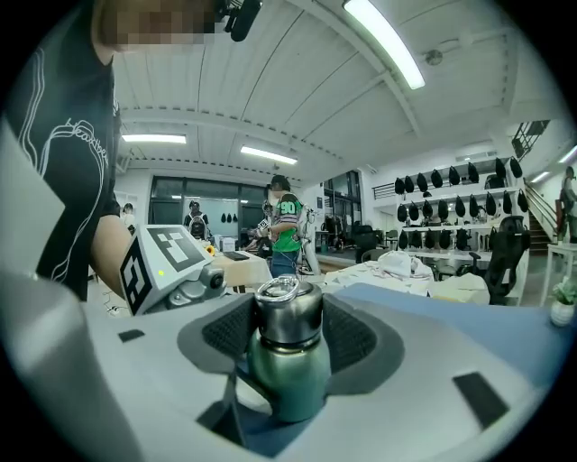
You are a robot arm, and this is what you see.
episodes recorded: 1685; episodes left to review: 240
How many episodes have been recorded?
1685 episodes have been recorded.

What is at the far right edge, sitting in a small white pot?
A green plant

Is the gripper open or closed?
Closed around an object

In this image, which is closer: the lid near (288,311) or point (360,113)? Use a full sentence.
From the camera's viewpoint, the closer of the lid near (288,311) and point (360,113) is the lid near (288,311).

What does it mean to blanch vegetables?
Boil briefly, then chill in ice water

Which has more distance from the camera: point (342,224) or point (290,137)? Use a full sentence.
Between point (290,137) and point (342,224), the greater distance from the camera belongs to point (342,224).

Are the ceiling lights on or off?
On

